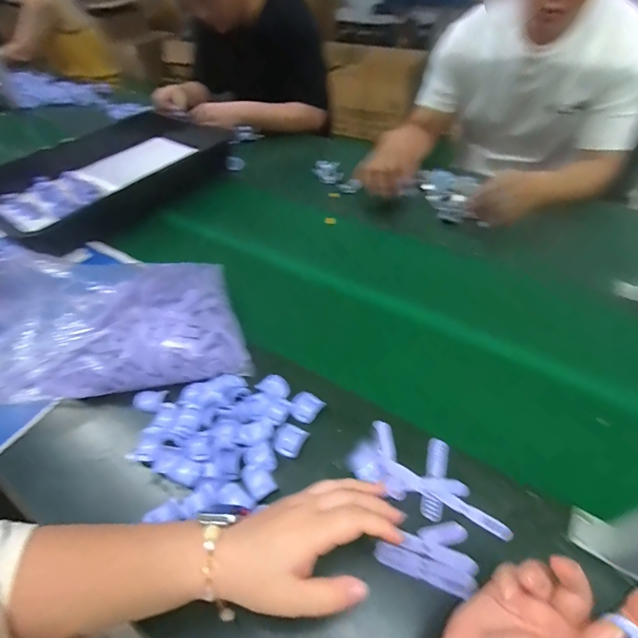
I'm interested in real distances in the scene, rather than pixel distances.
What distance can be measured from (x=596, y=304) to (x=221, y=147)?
3.006ft

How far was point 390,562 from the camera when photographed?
0.388 meters

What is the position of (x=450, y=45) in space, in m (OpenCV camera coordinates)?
(0.349, -0.726, 0.994)

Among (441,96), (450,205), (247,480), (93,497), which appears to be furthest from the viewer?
(441,96)

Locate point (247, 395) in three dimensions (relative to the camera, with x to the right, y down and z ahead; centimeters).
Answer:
(-10.0, 10.7, 52.3)

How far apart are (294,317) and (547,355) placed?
0.539 m

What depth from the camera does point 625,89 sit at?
824 millimetres

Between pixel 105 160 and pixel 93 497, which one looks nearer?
pixel 93 497

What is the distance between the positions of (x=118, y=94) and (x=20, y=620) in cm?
169.0

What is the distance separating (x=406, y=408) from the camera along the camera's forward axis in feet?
2.682

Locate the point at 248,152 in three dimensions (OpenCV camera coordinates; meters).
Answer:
(-0.228, -0.539, 1.210)

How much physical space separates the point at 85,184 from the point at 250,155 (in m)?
0.498

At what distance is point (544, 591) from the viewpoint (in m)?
0.292

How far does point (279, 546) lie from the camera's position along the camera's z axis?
282 mm

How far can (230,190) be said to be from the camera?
1.026 metres

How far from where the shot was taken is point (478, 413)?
2.673ft

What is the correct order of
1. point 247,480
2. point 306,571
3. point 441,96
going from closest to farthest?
1. point 306,571
2. point 247,480
3. point 441,96

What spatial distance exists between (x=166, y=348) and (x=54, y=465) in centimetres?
21.7

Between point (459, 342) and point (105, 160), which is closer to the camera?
point (459, 342)

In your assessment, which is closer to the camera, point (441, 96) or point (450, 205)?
point (450, 205)

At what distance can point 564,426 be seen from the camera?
30.13 inches

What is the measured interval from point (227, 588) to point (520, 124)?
110.4 centimetres

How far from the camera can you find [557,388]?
2.558 feet
